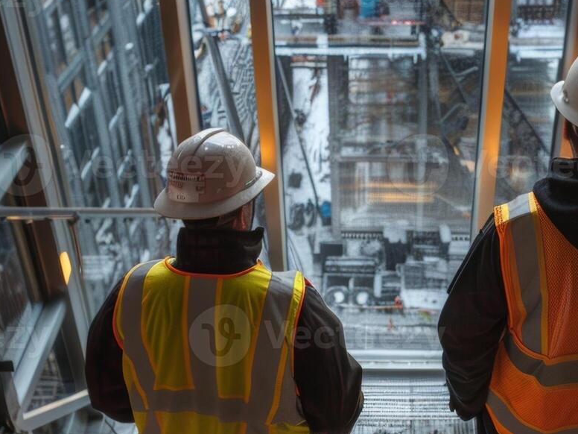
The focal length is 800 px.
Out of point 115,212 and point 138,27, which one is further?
point 138,27

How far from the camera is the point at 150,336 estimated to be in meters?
2.12

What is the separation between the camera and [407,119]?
4.35m

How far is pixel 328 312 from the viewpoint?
2158 millimetres

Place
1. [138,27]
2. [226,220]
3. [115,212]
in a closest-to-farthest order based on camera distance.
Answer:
1. [226,220]
2. [115,212]
3. [138,27]

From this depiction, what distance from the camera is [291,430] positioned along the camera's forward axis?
221cm

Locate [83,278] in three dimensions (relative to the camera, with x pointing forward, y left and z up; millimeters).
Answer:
(4130, 1009, -301)

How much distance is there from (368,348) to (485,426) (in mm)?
2550

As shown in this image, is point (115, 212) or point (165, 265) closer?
point (165, 265)

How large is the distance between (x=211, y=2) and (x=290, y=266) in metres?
1.63

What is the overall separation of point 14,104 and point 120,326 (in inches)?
67.4

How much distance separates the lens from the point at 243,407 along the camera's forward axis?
84.1 inches

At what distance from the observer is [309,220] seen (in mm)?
4717

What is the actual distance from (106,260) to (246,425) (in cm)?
257

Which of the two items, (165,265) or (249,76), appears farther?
(249,76)

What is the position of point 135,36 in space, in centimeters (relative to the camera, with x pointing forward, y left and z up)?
(413, 76, 91)

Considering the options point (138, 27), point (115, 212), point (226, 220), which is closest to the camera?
point (226, 220)

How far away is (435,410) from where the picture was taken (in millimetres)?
4611

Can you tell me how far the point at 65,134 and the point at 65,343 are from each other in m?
1.05

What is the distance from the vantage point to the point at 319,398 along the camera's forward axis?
84.9 inches

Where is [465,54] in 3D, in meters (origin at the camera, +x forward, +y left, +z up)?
(4.08, -0.92, 0.85)

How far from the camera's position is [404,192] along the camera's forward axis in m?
4.57

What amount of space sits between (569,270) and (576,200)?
0.18 meters
